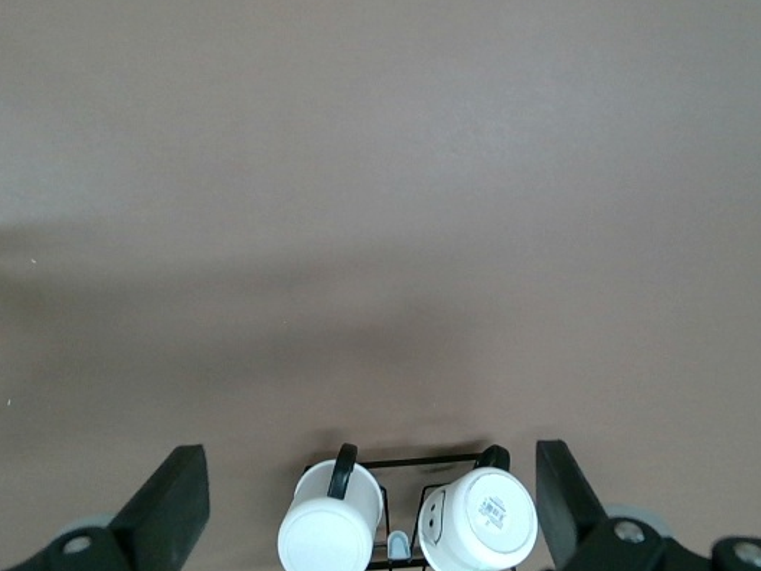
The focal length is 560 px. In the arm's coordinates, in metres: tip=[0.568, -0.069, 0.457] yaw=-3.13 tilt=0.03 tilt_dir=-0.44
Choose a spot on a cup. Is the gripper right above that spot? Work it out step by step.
Cup: pixel (330, 521)
Where the gripper would land: (409, 260)
Gap right in the image ≈ -0.070 m
Gap up in the image ≈ -0.219 m
Image right, in the arm's axes = (cos(yaw), sin(yaw)) = (cos(-3.13), sin(-3.13)) = (-1.000, -0.012)
Image up, in the arm's axes = (-sin(yaw), cos(yaw)) = (0.012, -1.000)
Move = gap right × image right + gap up × image up = -0.070 × (-1.000, -0.012) + (-0.219) × (0.012, -1.000) = (0.067, 0.220) m
New position = tip + move = (0.568, -0.069) + (0.067, 0.220) = (0.635, 0.151) m
Distance to move = √(0.067² + 0.220²) = 0.230 m
Lined up (within 0.02 m)? 0.230 ≥ 0.02, so no
